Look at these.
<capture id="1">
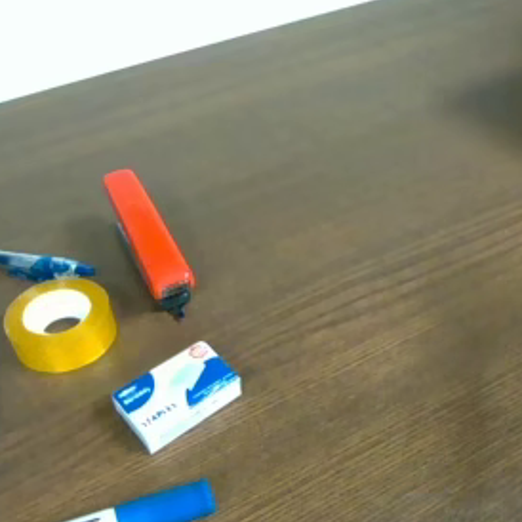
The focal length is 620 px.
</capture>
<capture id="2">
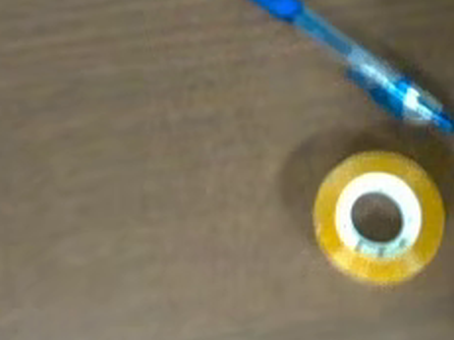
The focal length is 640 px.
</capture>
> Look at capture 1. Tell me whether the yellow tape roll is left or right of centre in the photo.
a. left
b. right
a.
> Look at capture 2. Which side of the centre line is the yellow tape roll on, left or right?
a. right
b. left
a.
